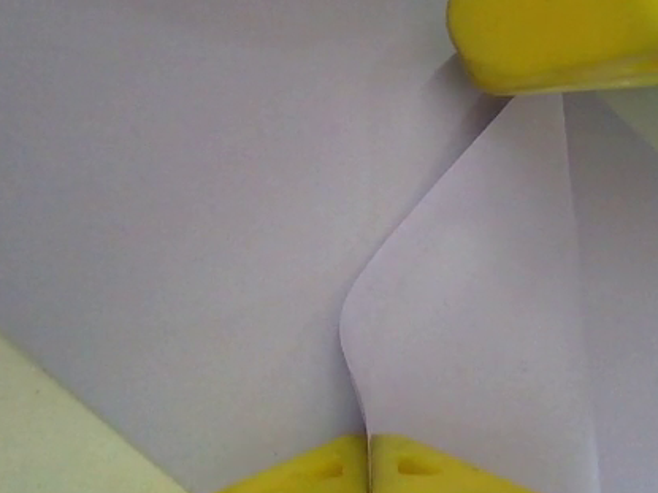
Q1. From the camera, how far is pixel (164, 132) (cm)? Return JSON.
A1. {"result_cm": 9.4}

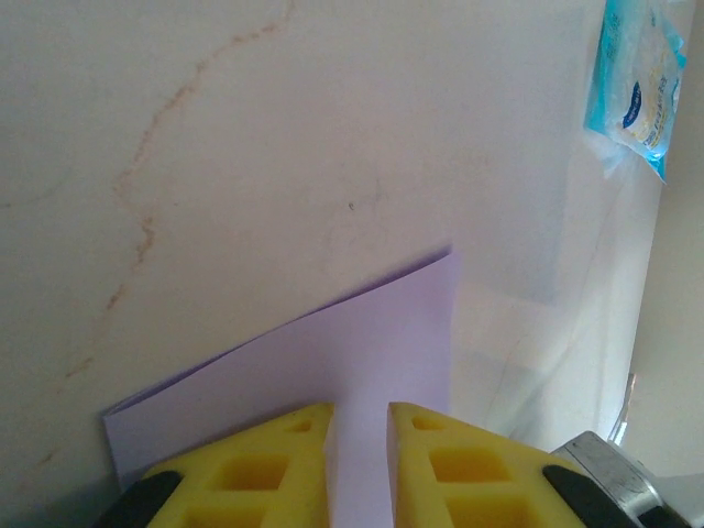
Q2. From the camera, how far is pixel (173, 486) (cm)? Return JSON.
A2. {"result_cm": 6.0}

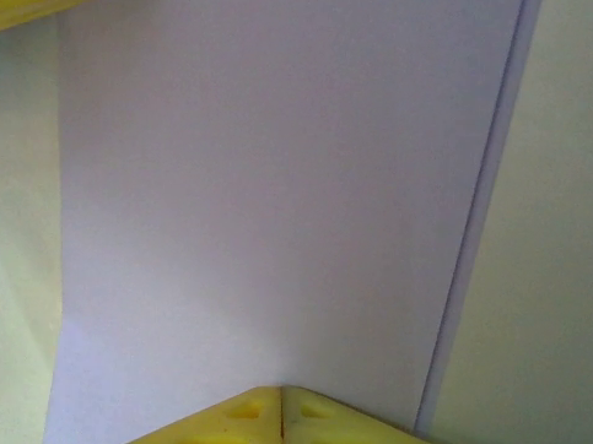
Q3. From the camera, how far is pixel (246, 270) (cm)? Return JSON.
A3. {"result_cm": 9.2}

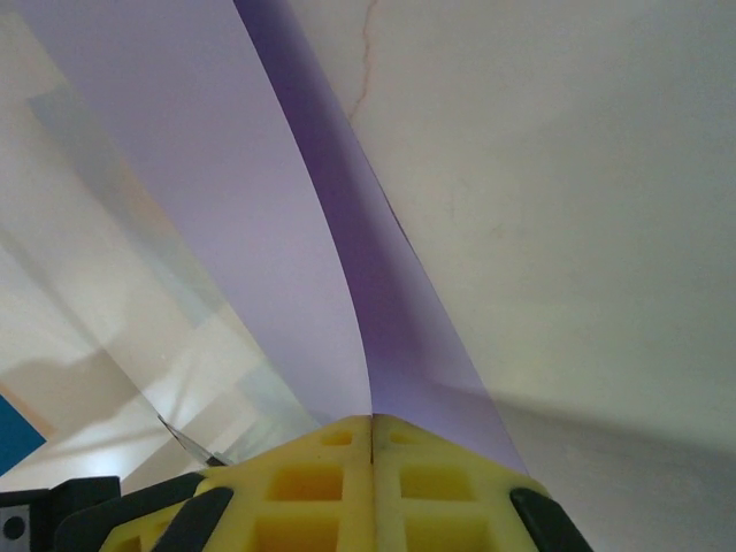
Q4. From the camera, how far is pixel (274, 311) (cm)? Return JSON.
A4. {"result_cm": 14.0}

